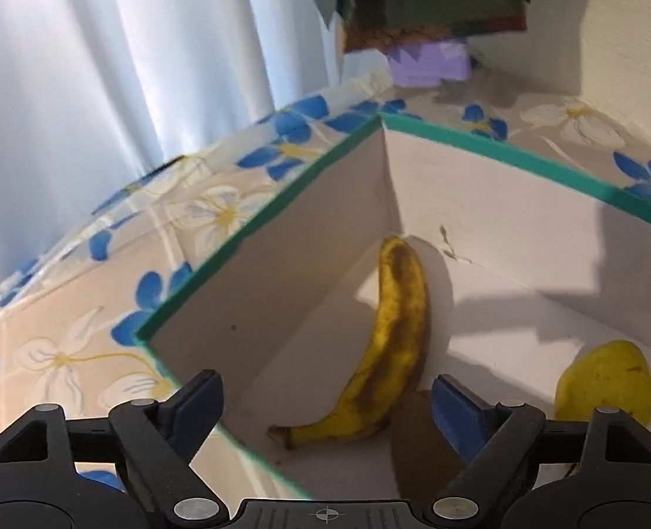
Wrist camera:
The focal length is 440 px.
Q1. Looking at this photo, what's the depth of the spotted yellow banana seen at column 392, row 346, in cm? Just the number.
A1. 24.9

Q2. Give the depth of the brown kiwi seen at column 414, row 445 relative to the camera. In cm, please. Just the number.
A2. 20.7

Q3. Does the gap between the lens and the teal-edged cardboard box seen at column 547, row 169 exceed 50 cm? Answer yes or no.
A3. No

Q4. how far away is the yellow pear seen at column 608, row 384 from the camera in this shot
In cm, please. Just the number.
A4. 18.4

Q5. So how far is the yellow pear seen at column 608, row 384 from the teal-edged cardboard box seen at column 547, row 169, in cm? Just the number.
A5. 12.4

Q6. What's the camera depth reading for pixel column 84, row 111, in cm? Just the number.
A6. 40.8

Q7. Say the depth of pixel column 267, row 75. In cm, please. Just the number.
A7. 51.0

